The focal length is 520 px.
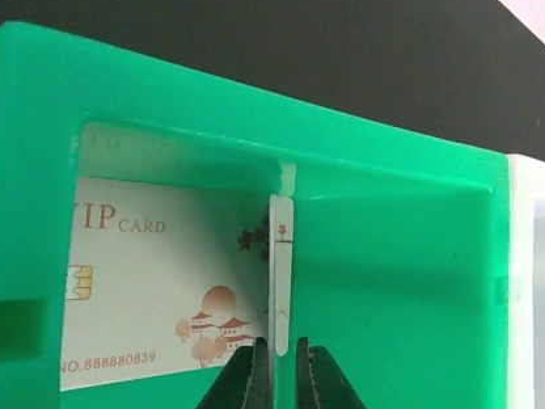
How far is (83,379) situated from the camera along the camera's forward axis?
0.135 metres

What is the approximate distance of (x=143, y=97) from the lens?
67mm

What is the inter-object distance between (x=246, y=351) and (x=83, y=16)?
0.106 m

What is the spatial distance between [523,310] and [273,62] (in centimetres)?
11.3

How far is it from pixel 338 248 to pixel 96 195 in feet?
0.240

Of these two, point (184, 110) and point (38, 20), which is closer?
point (184, 110)

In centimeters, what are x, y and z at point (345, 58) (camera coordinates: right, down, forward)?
(2.9, -5.9, 20.6)

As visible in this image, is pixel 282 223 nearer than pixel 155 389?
No

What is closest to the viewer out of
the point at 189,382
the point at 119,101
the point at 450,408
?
the point at 119,101

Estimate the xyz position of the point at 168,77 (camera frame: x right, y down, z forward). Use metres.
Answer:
(-0.014, -0.017, 0.069)

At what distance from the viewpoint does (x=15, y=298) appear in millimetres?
58

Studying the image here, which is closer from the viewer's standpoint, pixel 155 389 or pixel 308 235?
pixel 155 389

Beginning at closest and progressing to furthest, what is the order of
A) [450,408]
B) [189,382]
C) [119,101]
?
[119,101] → [450,408] → [189,382]

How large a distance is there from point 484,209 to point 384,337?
0.047m

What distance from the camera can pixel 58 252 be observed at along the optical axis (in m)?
0.060

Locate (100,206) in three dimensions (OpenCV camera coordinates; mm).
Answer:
(-45, 0, 136)

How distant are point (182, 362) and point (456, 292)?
0.262ft

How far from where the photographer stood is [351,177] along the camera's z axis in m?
0.109

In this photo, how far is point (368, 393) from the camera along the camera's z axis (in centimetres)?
14.9

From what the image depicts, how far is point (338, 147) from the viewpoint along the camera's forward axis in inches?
3.56

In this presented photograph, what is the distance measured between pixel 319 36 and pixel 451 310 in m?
0.116

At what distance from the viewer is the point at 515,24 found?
0.297 metres

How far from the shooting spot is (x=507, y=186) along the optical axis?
0.422ft
